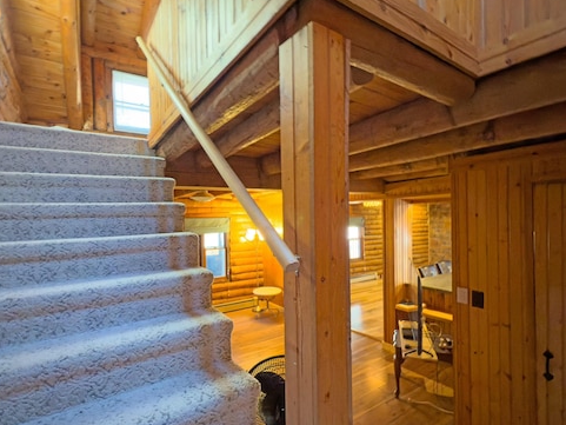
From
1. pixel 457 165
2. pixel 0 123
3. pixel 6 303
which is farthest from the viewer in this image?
pixel 457 165

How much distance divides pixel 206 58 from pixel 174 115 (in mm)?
640

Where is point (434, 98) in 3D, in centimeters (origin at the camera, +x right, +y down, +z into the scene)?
(74, -55, 143)

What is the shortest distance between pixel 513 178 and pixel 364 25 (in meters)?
2.11

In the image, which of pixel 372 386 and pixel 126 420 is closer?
pixel 126 420

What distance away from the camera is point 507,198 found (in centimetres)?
234

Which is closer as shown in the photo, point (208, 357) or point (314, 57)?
point (314, 57)

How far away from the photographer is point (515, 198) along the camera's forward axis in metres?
2.30

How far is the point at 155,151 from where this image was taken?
8.59ft

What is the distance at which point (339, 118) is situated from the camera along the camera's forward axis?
918 millimetres

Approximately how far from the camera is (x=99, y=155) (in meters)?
1.93

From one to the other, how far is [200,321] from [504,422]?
109 inches

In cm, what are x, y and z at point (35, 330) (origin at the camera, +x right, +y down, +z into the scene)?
(-100, 48, 108)

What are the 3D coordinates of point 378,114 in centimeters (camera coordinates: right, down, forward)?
(66, -67, 202)

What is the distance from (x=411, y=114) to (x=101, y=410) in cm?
215

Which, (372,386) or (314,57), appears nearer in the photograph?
(314,57)

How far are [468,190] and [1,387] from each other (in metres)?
3.20

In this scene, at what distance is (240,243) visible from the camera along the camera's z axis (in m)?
7.15

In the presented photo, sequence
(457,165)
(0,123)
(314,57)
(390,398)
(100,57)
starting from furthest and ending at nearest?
(100,57) → (390,398) → (457,165) → (0,123) → (314,57)

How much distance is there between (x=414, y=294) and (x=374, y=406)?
6.43ft

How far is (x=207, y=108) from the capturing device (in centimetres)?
163

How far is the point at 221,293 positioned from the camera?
6719 mm

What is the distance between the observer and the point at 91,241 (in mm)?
1388
